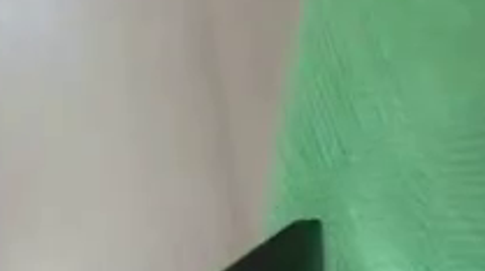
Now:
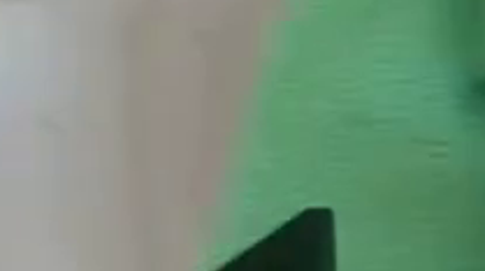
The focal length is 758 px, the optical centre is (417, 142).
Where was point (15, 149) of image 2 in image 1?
[62, 35]
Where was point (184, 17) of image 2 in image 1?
out of view
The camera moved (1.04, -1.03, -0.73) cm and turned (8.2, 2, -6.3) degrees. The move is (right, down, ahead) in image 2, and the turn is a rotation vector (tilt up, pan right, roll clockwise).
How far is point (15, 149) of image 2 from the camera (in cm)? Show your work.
Match in image 1: (62, 35)
Lens distortion: small
Corrected for the turn = (62, 35) rotated by (-8.2, -2, 6.3) degrees = (42, 103)
Shift in y = 103 - 149 = -46 px
Pixels from centre = 103 - 142 = -39 px
Depth = (focal length * move down - pixels from centre * move ahead) / shift = (758 * (-1.03) - (-39) * (-0.73)) / (-46) = (-780.74 - 28.47) / (-46) = -809.21 / (-46) = 17.6 cm
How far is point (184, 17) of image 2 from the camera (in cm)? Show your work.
Match in image 1: out of view, so can't triangulate
Depth by eye ~ 15.7 cm
